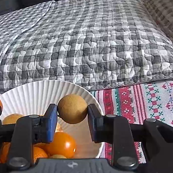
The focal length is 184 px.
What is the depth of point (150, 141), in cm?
7.4
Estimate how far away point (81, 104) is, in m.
0.137
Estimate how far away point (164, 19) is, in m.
0.445
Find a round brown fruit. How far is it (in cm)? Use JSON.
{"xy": [72, 108], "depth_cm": 13.4}
